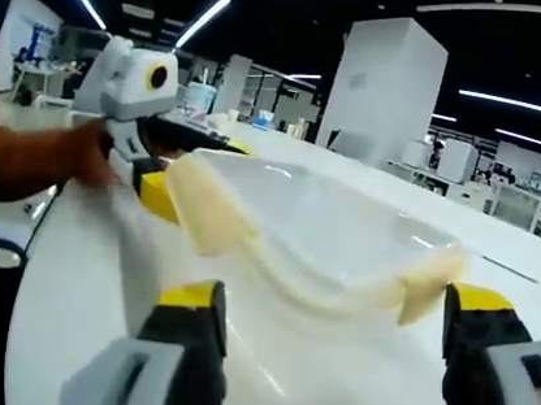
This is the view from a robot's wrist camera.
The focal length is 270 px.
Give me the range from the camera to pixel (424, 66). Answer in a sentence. Pixel (424, 66) has a depth from the camera of 278.3 centimeters.
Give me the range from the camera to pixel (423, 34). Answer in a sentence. Pixel (423, 34) has a depth from the camera of 257.5 centimeters.
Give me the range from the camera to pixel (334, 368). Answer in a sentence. Pixel (334, 368) has a depth from the camera of 13.7 centimeters.
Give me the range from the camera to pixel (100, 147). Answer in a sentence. Pixel (100, 147) has a depth from the camera of 24.2 centimeters.
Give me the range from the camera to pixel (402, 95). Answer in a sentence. Pixel (402, 95) has a depth from the camera of 278.8 centimeters.
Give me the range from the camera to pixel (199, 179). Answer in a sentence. Pixel (199, 179) has a depth from the camera of 13.8 centimeters.
